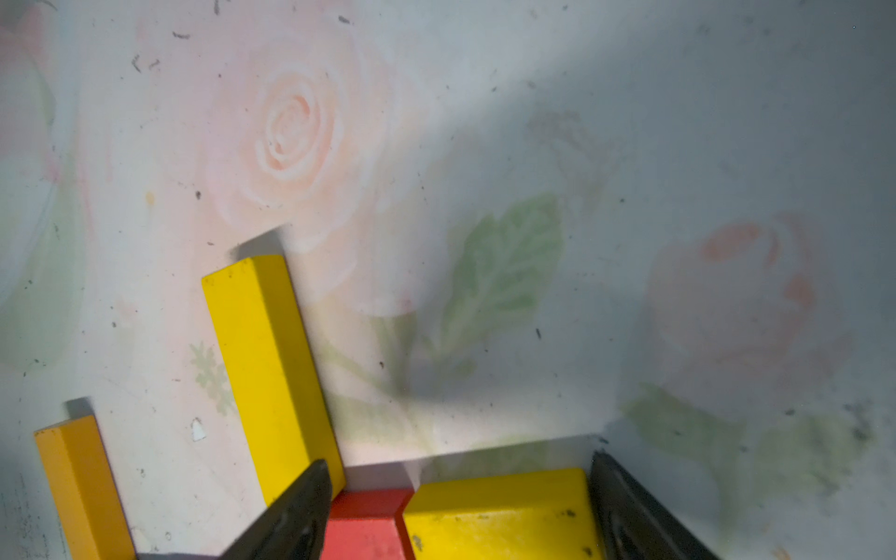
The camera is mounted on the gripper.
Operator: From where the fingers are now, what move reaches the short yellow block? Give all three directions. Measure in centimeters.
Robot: 1.3 centimeters to the right, 0.8 centimeters down, 0.7 centimeters back
